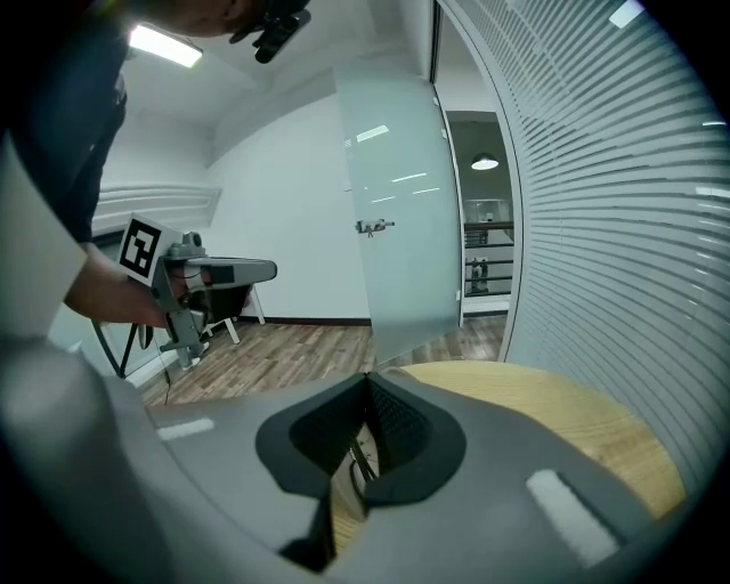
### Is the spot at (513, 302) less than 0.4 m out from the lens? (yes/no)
No.

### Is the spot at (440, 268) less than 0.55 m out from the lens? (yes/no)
No.

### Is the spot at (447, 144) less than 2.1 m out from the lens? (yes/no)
Yes.

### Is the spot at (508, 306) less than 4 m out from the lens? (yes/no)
Yes.

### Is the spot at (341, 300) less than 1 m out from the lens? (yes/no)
No.

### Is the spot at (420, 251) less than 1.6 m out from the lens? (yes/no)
Yes.

